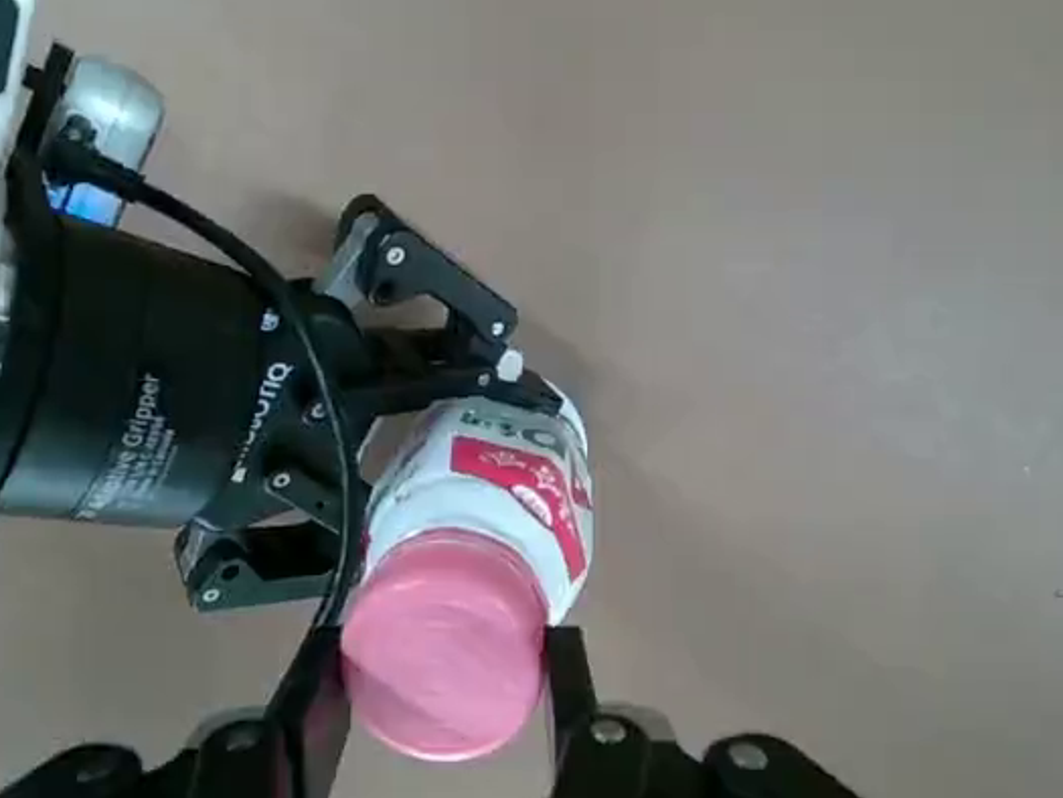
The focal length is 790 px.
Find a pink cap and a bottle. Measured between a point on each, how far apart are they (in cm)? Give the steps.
Pink cap: pixel (442, 639), depth ~ 14.1 cm
Bottle: pixel (478, 541), depth ~ 15.6 cm
Gap in the image plane ~ 1.6 cm
Depth gap = 15.6 - 14.1 = 1.5 cm
Straight-line distance = sqrt(gap in the image plane**2 + depth gap**2) = sqrt(1.6**2 + 1.5**2) = 2.2 cm
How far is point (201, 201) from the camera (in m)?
0.34
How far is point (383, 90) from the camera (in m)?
0.33
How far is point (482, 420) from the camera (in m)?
0.23
